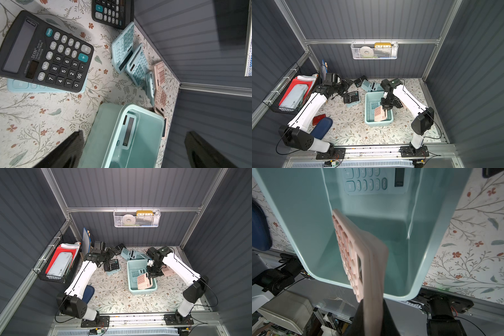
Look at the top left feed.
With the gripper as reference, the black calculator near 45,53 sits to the left.
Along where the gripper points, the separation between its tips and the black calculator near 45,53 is 15.6cm.
